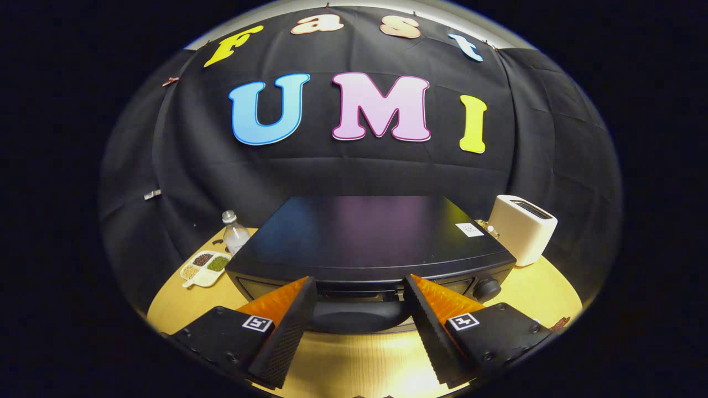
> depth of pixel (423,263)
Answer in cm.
Maybe 15 cm.
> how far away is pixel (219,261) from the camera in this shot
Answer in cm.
Its depth is about 34 cm.
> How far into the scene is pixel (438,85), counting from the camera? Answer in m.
Its depth is about 0.51 m.
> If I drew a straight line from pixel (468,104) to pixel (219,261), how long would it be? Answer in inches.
Estimated: 42 in.
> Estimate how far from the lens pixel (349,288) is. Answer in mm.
Close to 137 mm.
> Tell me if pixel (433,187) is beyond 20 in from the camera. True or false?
True
